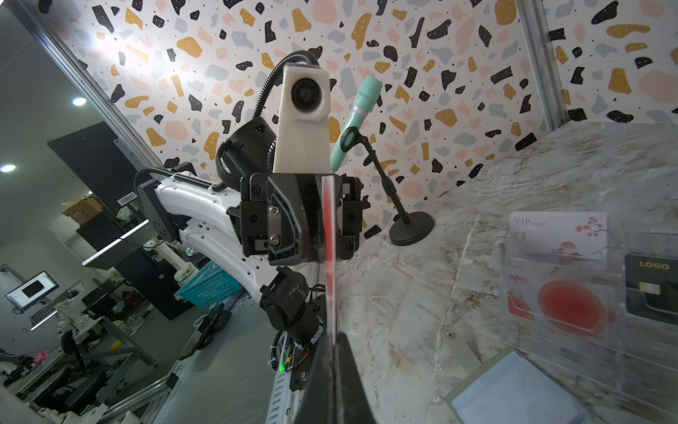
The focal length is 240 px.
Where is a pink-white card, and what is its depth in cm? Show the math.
Position in the image: (570, 234)
Edges: (557, 254), (558, 211)
Apparent size = √((558 - 557)² + (254 - 211)²) = 43 px
Physical size ≈ 4.6 cm
Depth = focal length · physical size / apparent size = 240 · 4.6 / 43 = 25.7 cm
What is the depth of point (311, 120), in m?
0.18
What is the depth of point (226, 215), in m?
0.33
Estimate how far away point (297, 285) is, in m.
0.46
